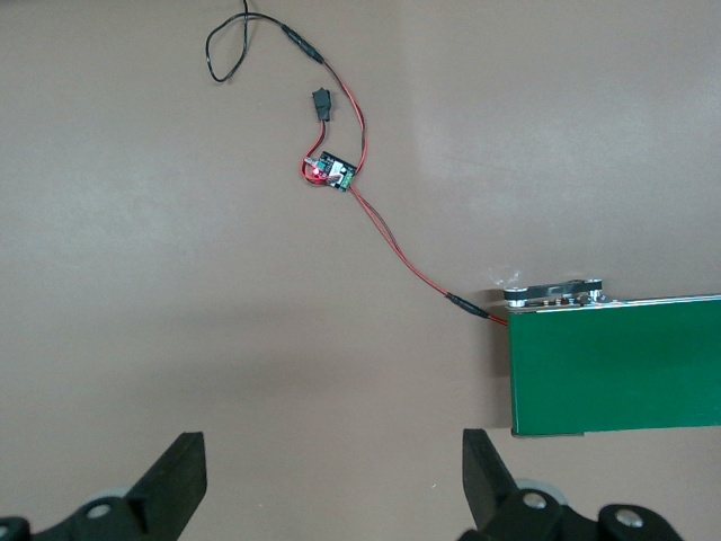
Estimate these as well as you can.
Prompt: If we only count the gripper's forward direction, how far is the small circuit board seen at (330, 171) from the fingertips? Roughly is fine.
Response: ~41 centimeters

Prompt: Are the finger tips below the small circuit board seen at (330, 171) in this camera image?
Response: yes

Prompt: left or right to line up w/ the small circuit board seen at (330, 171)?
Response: left

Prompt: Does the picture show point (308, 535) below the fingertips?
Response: yes

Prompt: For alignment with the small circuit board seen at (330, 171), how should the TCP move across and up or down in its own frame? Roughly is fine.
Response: 3 centimeters to the left, 16 centimeters up

